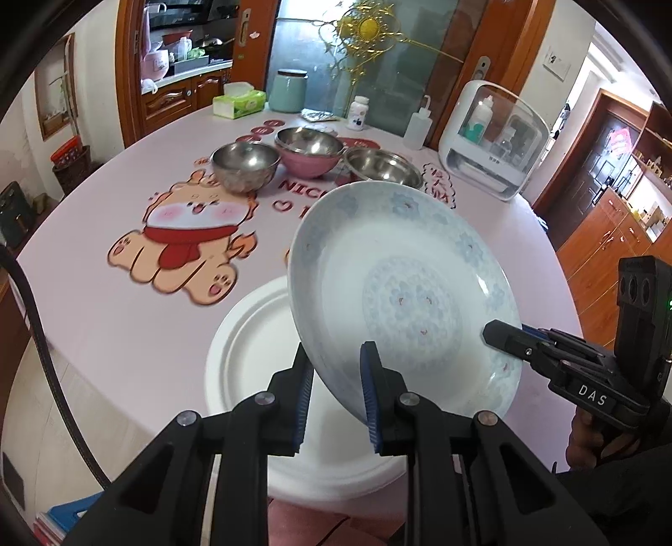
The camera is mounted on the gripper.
Between the surface at (389, 492) and the surface at (135, 150), the one that lies farther from the camera is the surface at (135, 150).
Between the surface at (450, 390) and the surface at (260, 326), the one closer to the camera is the surface at (450, 390).
From the look of it, the surface at (528, 137) is 17.9 inches from the camera.
The distance between the camera and the surface at (334, 484) comes out to 6.5 inches.
As the crow flies, the surface at (389, 492) to the surface at (528, 137) is 31.3 inches.
The z-distance from the camera to the surface at (373, 190) is 6.8 inches.
The actual distance between the surface at (373, 190) and the surface at (450, 390) is close to 5.8 inches.
